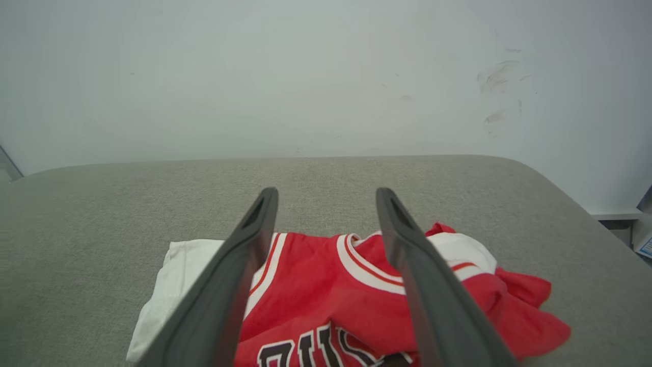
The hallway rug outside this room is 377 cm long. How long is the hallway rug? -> 377 cm
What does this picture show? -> A red garment with white trim and a white cloth lie on a grey surface in front of a pale wall, with two dark gripper fingers in the foreground.
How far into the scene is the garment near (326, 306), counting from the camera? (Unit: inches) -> About 6.7 inches
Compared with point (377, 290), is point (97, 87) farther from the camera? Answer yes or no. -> Yes
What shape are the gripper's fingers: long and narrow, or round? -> Long and narrow
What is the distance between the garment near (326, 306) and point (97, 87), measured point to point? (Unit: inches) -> About 31.2 inches
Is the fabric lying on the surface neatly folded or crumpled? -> Crumpled
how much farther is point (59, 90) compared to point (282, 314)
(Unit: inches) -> About 16.2 inches
